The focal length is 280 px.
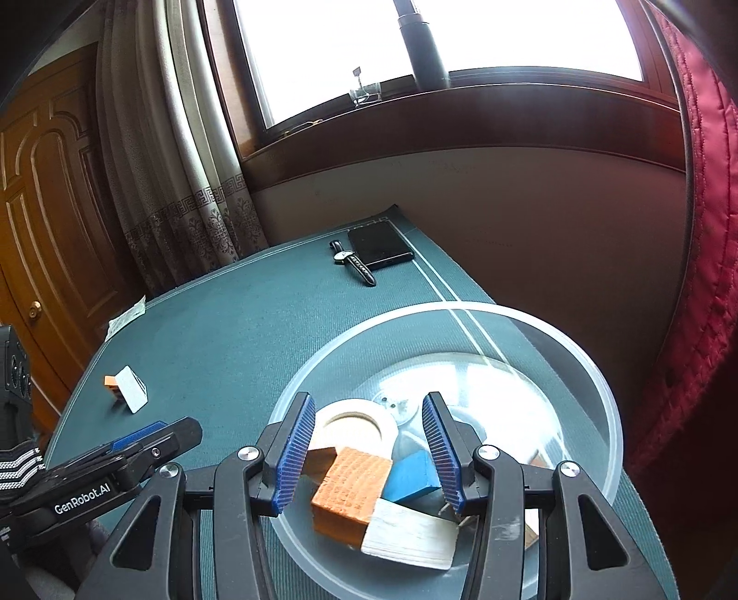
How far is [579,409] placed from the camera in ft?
0.516

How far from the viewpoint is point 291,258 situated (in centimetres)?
49.6

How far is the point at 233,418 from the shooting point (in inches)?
9.14

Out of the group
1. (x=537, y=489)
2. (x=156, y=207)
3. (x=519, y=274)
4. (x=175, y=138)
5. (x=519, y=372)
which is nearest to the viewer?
(x=537, y=489)

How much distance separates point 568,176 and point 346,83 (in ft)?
1.619

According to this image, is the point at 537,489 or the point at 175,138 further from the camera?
the point at 175,138

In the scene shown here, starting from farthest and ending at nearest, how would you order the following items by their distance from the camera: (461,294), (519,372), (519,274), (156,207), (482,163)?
(156,207), (519,274), (482,163), (461,294), (519,372)

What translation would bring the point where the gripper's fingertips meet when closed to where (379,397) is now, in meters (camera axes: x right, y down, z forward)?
(0.006, 0.020, 0.088)

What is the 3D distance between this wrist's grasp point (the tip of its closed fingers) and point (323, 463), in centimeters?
5.4

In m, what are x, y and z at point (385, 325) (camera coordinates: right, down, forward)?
(0.013, 0.001, 0.238)

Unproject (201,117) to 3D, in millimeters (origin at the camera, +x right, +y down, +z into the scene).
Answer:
(-479, -585, 535)

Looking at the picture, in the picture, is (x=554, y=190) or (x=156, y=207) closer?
(x=554, y=190)

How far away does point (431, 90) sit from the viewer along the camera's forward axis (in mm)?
385

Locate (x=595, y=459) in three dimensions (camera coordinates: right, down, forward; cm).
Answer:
(13.8, 8.2, 11.9)

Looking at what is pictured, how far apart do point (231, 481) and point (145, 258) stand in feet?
3.772

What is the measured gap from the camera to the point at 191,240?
30.89 inches

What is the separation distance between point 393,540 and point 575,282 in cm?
54.0

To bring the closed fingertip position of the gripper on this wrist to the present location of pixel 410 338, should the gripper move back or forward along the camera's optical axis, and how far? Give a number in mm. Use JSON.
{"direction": "forward", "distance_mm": 114}

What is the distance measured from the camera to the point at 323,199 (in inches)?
24.88

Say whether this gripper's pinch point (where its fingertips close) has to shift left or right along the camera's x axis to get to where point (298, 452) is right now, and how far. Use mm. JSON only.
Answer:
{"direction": "left", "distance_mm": 27}

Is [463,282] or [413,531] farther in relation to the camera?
[463,282]

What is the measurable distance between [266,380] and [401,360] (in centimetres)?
13.3

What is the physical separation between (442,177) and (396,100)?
0.578 ft

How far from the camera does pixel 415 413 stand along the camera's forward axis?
0.647ft

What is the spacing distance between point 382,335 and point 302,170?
557mm

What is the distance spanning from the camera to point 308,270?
0.433 meters

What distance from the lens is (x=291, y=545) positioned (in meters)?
0.109
